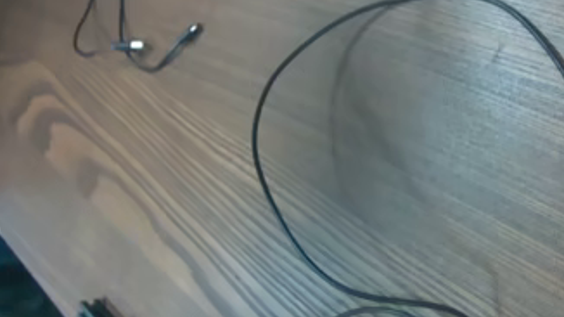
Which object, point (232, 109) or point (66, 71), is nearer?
point (232, 109)

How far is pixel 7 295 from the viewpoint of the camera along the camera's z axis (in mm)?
2098

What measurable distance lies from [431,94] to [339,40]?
89 millimetres

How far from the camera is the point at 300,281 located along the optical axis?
411 mm

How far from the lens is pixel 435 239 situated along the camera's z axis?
33.2cm

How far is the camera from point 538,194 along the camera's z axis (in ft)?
0.940

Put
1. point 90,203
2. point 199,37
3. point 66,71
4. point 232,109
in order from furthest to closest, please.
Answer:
1. point 66,71
2. point 90,203
3. point 199,37
4. point 232,109

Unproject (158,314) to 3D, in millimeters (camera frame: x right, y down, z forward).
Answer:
(-111, 145, 539)

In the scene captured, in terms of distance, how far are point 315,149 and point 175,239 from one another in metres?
0.185

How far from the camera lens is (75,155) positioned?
0.675 meters

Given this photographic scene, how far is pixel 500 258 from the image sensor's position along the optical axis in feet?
0.982

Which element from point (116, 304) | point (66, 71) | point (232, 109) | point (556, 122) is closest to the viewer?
point (556, 122)

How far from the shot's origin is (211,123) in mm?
500

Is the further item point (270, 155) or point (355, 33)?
point (270, 155)

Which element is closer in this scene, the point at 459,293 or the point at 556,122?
the point at 556,122

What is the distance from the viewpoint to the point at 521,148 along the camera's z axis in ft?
0.972

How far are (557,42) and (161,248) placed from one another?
390 millimetres

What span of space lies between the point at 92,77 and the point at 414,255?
1.469 feet

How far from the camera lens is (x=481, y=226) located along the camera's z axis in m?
0.310

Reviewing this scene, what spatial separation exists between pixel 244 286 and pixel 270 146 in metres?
0.114

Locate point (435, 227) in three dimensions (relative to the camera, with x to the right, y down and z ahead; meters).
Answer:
(0.094, 0.042, 0.332)

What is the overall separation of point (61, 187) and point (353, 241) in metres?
0.435

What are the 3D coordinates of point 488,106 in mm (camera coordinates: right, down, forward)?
(120, -30, 313)
